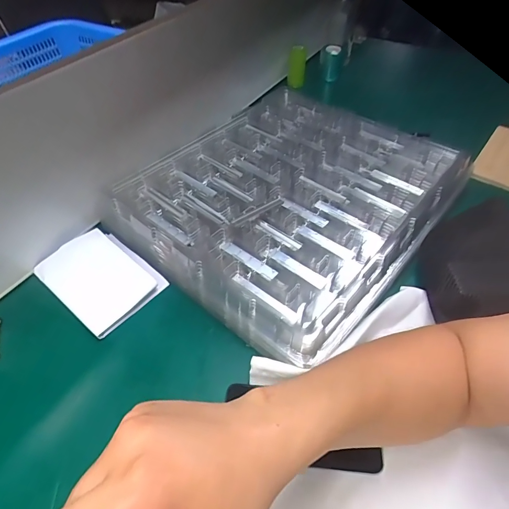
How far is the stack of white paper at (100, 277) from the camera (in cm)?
50.0
